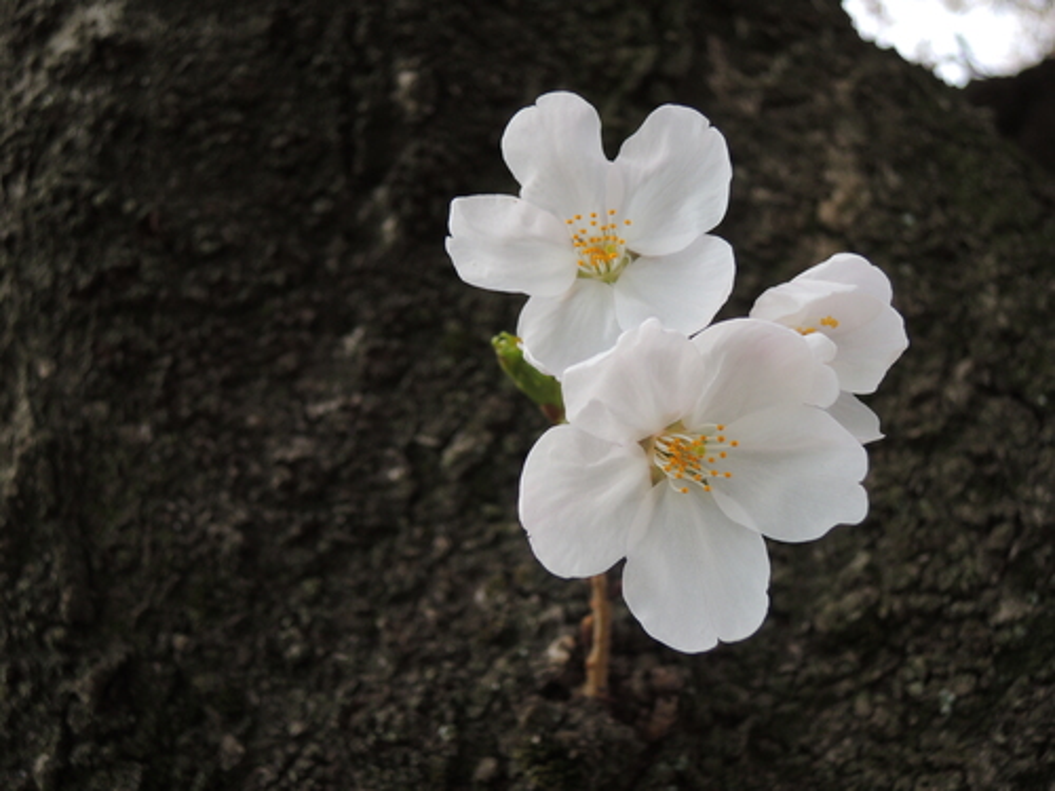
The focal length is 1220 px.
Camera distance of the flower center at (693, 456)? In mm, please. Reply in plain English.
Estimated at 125 mm.
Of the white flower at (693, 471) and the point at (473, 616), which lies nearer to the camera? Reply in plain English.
The white flower at (693, 471), it seems.
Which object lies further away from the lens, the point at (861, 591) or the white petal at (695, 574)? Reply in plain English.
It would be the point at (861, 591).
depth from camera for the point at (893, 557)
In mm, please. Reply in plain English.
Close to 165 mm.
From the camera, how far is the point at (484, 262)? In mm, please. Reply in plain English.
Estimated at 128 mm.
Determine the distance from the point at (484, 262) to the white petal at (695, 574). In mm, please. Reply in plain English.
That's roughly 39 mm.
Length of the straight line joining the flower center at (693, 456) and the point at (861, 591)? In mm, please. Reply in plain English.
That's roughly 50 mm.
